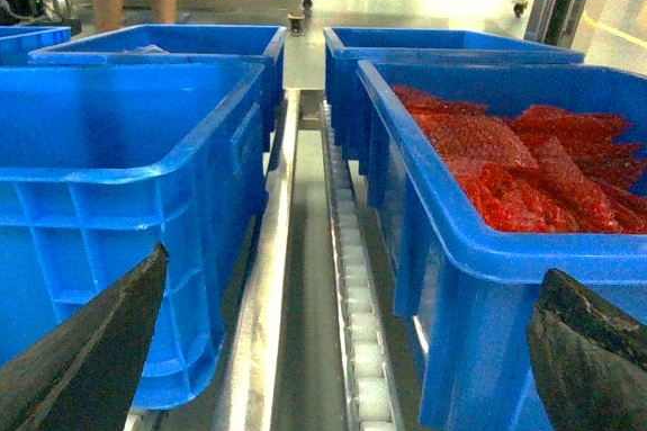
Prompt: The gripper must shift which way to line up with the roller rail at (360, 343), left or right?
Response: It's right for the roller rail at (360, 343).

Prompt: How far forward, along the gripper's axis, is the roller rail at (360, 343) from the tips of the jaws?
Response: About 16.7 centimeters.

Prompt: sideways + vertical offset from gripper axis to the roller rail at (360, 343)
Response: Move 4.1 centimeters right and 23.3 centimeters down.

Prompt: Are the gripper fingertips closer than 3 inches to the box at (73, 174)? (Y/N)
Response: N

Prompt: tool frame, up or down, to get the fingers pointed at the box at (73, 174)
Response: The gripper should go down.

